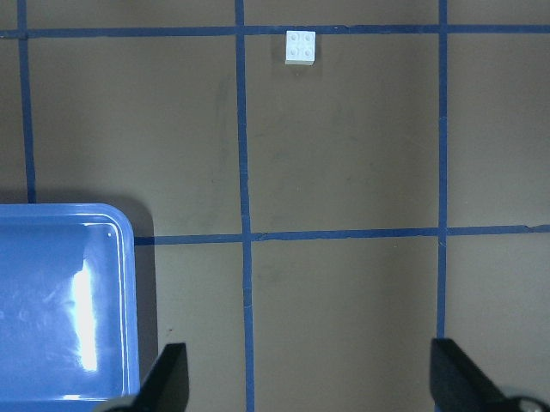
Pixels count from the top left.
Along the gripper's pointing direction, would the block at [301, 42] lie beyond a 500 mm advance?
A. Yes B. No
B
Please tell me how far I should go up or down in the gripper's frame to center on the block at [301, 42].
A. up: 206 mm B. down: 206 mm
A
